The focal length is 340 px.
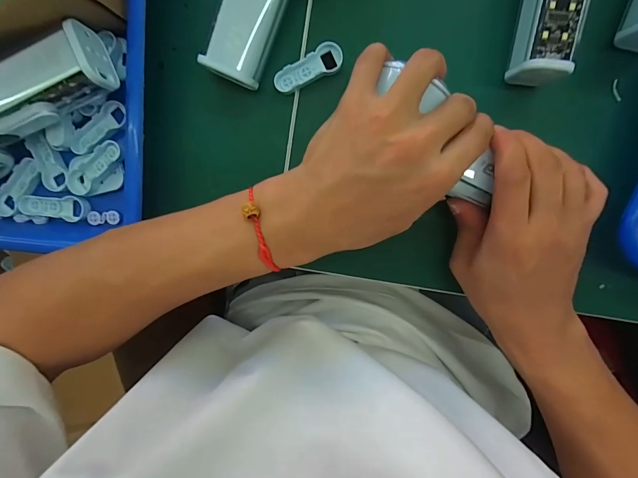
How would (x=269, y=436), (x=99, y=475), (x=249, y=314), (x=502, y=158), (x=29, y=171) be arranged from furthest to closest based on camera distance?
(x=249, y=314)
(x=29, y=171)
(x=502, y=158)
(x=269, y=436)
(x=99, y=475)

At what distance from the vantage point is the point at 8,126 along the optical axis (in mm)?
217

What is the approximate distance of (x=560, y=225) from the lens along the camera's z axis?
0.650 feet

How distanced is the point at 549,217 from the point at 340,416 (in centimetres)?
16.4

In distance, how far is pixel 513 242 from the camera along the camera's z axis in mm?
196

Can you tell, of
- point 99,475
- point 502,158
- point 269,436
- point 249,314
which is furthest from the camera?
point 249,314

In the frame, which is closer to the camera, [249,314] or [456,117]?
[456,117]

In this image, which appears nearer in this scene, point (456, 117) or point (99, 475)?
point (99, 475)

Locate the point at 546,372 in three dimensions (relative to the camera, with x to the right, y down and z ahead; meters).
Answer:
(0.147, 0.086, 0.219)

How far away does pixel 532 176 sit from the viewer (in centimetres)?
19.6

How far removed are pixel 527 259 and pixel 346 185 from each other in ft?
0.380

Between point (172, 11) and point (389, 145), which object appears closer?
point (389, 145)

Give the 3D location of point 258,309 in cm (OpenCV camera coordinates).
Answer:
(-6.1, 7.0, 33.9)

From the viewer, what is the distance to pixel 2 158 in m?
0.237

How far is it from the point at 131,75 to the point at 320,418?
0.240 meters

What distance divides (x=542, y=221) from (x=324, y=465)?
0.176m

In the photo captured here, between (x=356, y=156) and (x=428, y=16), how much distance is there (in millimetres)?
183

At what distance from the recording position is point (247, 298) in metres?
0.358

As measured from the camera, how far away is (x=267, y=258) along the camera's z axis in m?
0.182

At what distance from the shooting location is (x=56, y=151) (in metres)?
0.249

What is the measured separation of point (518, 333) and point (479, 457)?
3.25 inches

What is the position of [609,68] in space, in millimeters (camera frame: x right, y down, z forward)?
(205, -121, 240)

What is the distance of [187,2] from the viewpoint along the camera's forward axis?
0.785 feet
